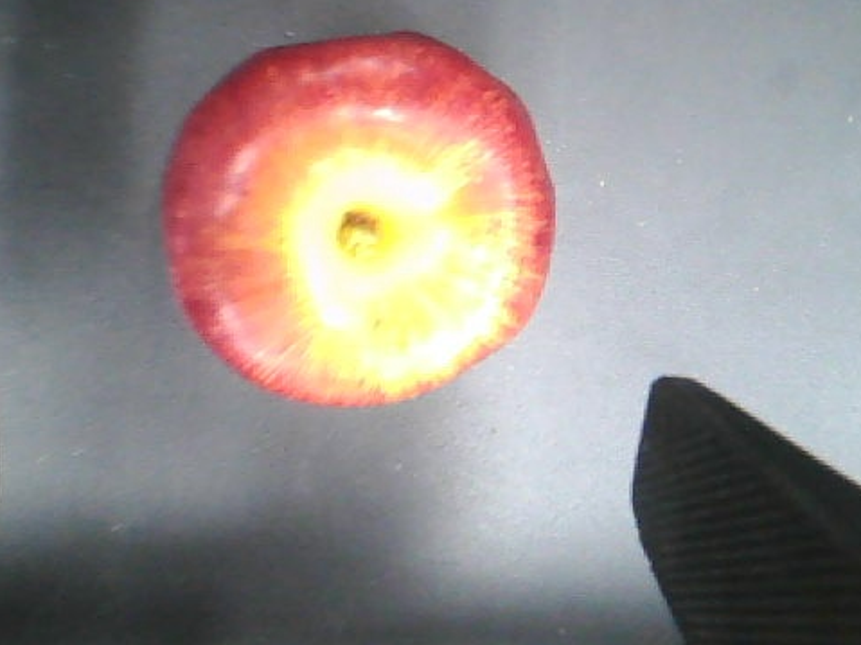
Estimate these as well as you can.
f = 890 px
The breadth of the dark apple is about 2.8 inches.
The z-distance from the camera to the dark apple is 6.1 inches.
